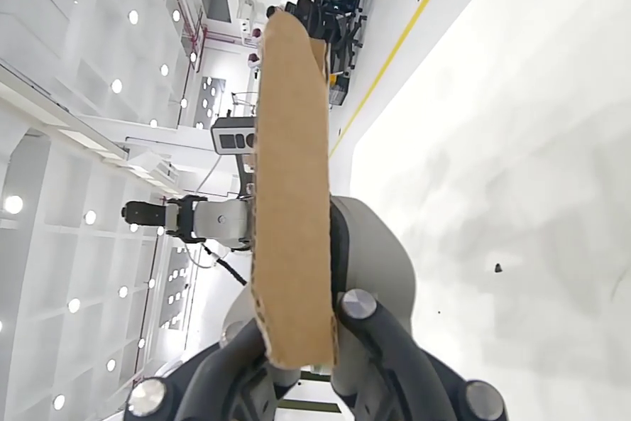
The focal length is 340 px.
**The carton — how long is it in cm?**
9.4 cm

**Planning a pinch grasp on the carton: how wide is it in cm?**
1.9 cm

